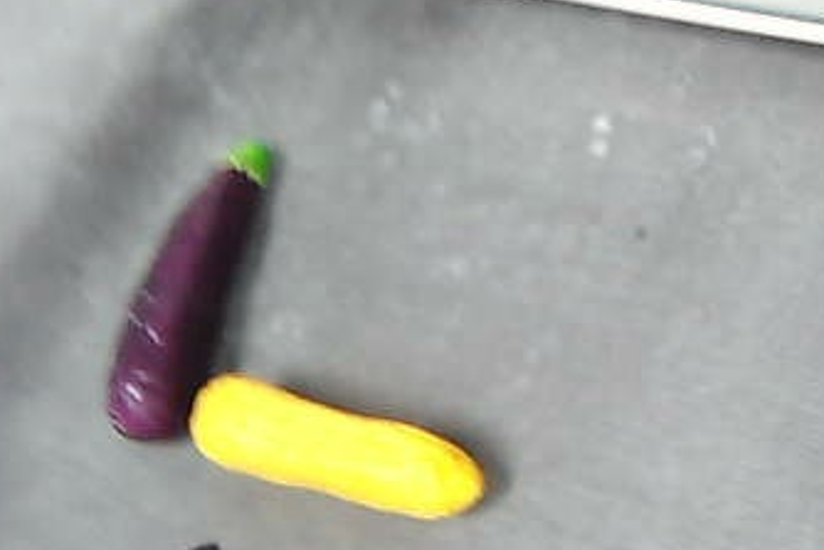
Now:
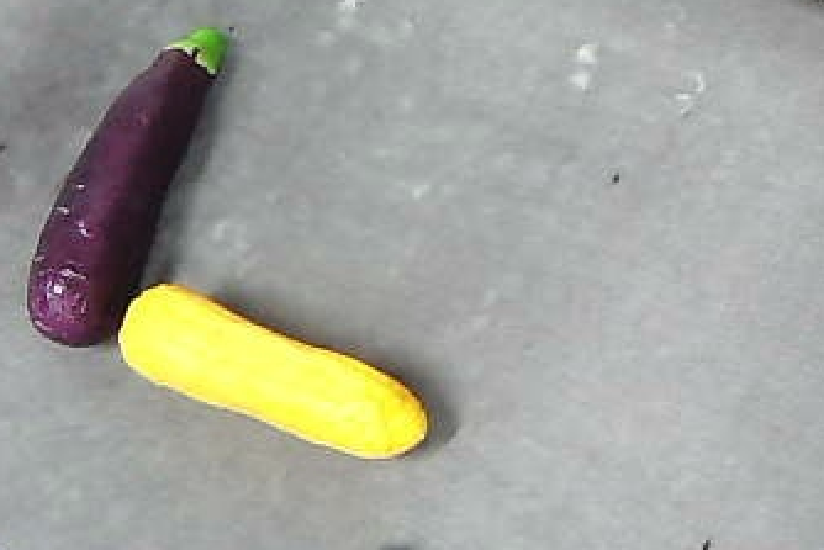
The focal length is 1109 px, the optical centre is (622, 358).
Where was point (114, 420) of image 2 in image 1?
[193, 509]
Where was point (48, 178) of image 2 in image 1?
[118, 294]
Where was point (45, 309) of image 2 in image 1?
[123, 411]
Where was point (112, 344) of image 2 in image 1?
[186, 437]
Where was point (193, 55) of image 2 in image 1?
[242, 169]
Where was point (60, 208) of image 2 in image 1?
[131, 318]
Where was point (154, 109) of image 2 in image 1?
[210, 221]
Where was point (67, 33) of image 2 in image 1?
[127, 162]
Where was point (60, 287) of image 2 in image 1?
[136, 390]
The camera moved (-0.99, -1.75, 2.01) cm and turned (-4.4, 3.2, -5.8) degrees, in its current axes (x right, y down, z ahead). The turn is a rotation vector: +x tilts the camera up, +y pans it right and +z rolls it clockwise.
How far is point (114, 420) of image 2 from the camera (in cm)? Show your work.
In image 1: (193, 509)
Lens distortion: small
Without the rotation = (193, 509) rotated by (4.4, -3.2, 5.8) degrees = (114, 378)
Parallax in y = 378 - 420 = -42 px
Pixels from centre = 378 - 358 = 20 px
Depth = (focal length * move down - pixels from centre * move ahead) / parallax = (1109 * (-1.75) - 20 * 2.01) / (-42) = (-1940.75 - 40.2) / (-42) = -1980.95 / (-42) = 47.2 cm
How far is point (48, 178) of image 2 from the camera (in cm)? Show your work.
In image 1: (118, 294)
Lens distortion: small
Without the rotation = (118, 294) rotated by (4.4, -3.2, 5.8) degrees = (50, 149)
Parallax in y = 149 - 178 = -29 px
Pixels from centre = 149 - 358 = -209 px
Depth = (focal length * move down - pixels from centre * move ahead) / parallax = (1109 * (-1.75) - (-209) * 2.01) / (-29) = (-1940.75 - (-420.09)) / (-29) = -1520.66 / (-29) = 52.4 cm
